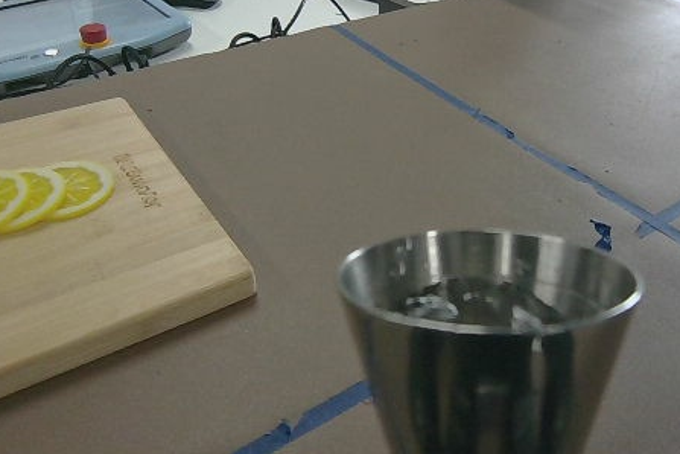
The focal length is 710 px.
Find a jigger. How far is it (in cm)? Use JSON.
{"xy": [489, 331], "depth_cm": 13.5}
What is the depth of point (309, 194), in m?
0.468
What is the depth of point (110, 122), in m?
0.502
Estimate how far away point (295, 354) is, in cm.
35.0
